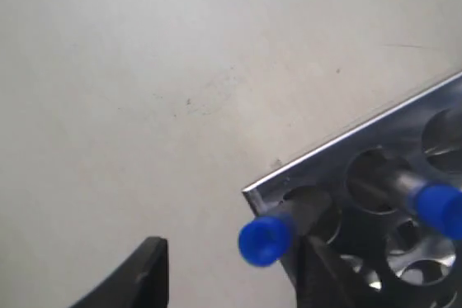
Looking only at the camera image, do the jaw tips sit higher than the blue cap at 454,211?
No.
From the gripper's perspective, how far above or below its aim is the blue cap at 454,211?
Up: 27 mm.
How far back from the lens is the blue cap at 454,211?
94 mm.
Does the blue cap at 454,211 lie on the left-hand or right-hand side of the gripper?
Right.
